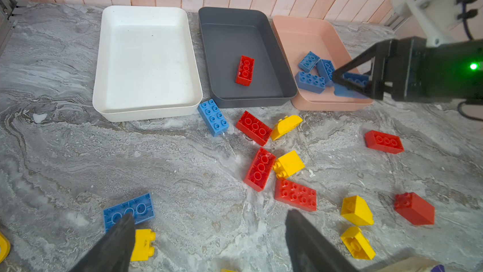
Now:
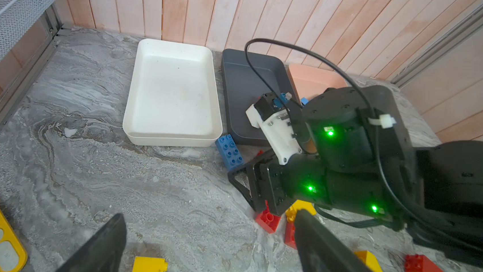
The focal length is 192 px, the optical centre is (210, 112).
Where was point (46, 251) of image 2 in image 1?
[30, 238]
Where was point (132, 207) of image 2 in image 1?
[115, 184]
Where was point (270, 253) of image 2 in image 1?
[260, 210]
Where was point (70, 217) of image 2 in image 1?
[50, 202]
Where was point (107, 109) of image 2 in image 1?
[78, 88]
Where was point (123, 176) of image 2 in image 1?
[102, 155]
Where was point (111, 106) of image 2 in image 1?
[82, 85]
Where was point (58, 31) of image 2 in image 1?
[13, 11]
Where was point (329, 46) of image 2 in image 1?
out of view
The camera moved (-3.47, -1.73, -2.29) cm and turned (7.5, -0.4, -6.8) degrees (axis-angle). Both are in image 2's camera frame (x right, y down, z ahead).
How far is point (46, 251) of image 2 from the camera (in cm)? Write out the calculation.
Match in image 1: (30, 238)
Lens distortion: small, but non-square pixels can throw off triangulation
Estimated depth ≈ 25.8 cm
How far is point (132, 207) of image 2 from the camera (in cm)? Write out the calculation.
Match in image 1: (115, 184)
Lens distortion: small, but non-square pixels can throw off triangulation
Estimated depth ≈ 30.9 cm
